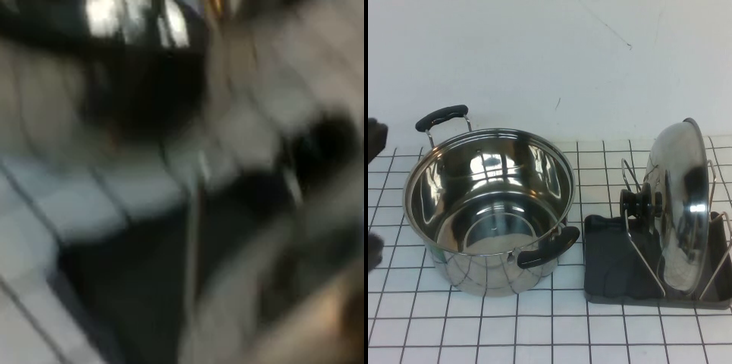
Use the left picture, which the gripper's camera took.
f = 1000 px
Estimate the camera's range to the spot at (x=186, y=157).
55 cm or so.
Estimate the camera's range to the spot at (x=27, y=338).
45 cm or so.
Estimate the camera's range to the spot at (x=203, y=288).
50 cm or so.
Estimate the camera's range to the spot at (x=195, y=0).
60 cm or so.
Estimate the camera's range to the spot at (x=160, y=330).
47 cm or so.
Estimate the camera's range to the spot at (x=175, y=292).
49 cm or so.
